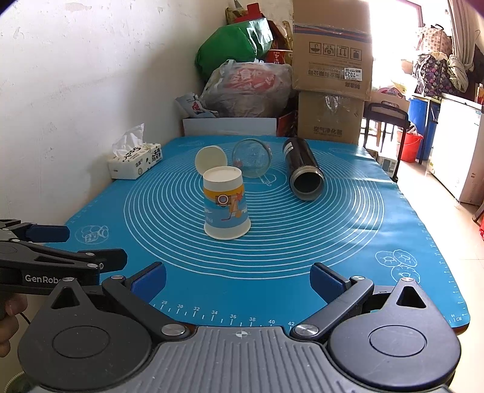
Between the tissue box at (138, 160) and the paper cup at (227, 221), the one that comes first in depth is the paper cup.
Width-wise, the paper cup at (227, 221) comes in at 5.5 centimetres.
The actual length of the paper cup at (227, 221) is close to 10.1 centimetres.
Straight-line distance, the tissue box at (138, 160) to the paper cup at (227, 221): 32.9 centimetres.
